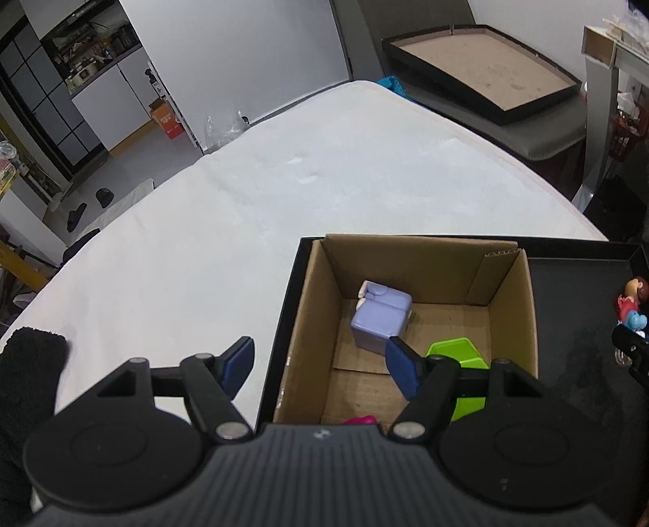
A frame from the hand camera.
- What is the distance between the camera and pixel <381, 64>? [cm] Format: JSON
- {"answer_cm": 58.6}
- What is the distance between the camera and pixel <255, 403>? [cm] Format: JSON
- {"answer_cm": 26.6}
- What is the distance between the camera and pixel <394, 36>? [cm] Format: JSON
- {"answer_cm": 52.1}
